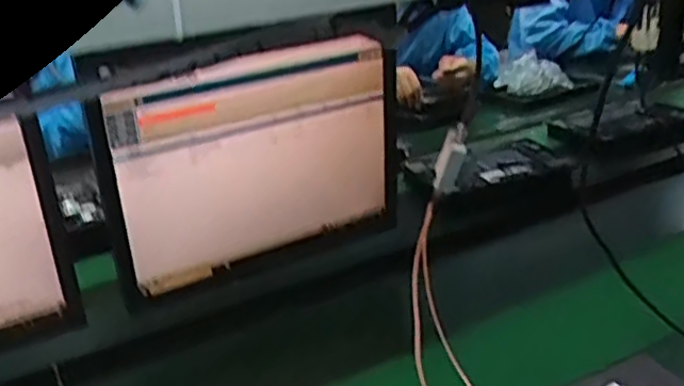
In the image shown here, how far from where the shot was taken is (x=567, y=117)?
1353 millimetres

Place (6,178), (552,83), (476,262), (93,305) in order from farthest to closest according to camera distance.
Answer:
(552,83) > (476,262) > (93,305) > (6,178)

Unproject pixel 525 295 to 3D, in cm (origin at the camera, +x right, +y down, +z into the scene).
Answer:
(27.2, 15.2, 105.2)

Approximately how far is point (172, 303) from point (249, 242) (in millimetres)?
114

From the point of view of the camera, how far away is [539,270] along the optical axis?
105.0 cm

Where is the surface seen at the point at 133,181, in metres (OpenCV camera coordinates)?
(-0.217, -0.012, 0.743)

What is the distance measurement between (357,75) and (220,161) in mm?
186

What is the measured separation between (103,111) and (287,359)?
15.59 inches

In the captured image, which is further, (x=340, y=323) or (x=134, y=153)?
(x=340, y=323)

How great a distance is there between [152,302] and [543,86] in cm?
97.4

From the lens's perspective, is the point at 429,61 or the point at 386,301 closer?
the point at 386,301

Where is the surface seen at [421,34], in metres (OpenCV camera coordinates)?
(0.167, -0.334, 1.501)

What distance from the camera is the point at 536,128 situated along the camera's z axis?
133.8cm

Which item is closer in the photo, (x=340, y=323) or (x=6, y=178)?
(x=6, y=178)

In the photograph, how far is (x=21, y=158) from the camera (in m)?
0.690

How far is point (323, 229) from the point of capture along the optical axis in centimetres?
89.5

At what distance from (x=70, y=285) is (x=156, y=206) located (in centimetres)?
12.1

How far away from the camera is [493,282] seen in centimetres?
110.0

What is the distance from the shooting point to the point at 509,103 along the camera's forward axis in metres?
1.538

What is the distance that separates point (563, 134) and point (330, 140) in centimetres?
59.3

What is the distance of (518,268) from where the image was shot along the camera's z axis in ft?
3.517

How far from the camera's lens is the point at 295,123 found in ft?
2.691

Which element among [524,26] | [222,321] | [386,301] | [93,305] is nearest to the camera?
[93,305]
